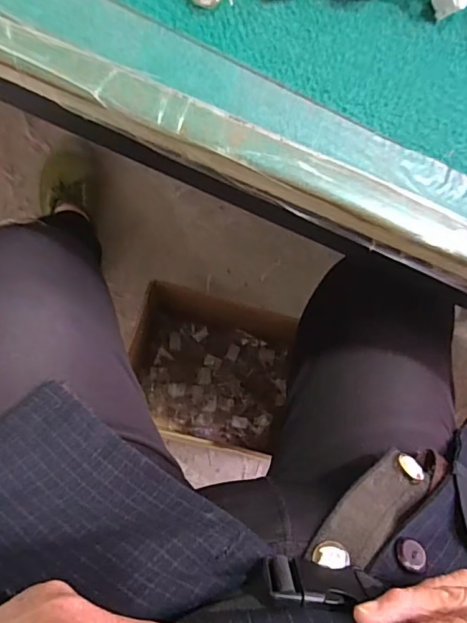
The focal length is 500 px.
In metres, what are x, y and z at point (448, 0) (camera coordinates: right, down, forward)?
(0.124, -0.174, 0.305)

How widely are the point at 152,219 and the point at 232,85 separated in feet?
1.940

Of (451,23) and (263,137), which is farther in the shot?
(451,23)

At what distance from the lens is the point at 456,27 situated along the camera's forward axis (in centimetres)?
31.9

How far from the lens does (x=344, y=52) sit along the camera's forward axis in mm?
307

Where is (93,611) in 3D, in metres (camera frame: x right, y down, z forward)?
(-0.053, 0.113, 0.177)

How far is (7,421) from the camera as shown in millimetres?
342

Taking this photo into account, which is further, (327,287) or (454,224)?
(327,287)

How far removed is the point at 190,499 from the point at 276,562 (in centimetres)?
7.0

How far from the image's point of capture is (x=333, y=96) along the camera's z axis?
301 mm

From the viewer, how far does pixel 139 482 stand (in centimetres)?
30.9

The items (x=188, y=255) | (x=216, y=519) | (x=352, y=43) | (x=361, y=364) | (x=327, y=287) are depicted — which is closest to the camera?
(x=216, y=519)

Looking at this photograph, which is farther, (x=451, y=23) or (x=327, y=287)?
(x=327, y=287)

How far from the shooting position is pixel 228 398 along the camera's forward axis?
79.1 cm

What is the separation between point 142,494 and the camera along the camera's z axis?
302 mm

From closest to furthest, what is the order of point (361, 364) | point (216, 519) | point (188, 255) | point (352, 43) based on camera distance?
point (216, 519) < point (352, 43) < point (361, 364) < point (188, 255)

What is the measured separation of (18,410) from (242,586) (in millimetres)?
195

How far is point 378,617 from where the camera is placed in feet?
0.666

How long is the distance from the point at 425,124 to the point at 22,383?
313mm

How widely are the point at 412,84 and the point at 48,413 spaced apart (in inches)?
12.11

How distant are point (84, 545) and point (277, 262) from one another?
2.190ft

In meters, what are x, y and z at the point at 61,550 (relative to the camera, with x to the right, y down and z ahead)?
(-0.096, 0.133, 0.268)

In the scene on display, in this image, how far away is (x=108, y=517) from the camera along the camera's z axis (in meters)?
0.289
